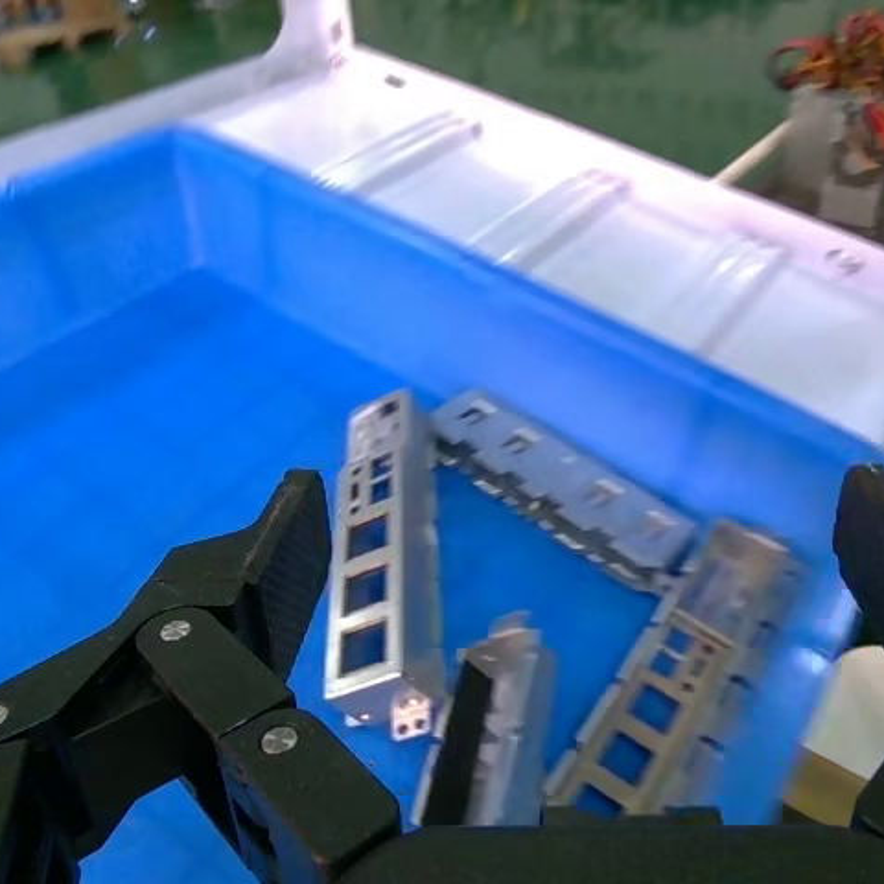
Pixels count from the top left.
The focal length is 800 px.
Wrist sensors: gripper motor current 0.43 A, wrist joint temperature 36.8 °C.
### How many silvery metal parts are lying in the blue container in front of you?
There are four metal parts in the blue container.

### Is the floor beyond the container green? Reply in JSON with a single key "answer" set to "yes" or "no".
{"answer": "yes"}

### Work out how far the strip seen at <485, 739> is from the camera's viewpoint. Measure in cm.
22.9 cm.

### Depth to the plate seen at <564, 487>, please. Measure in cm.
31.0 cm.

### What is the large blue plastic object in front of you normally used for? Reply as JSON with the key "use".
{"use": "holding and carrying parts or other items"}

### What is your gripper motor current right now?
0.43 A

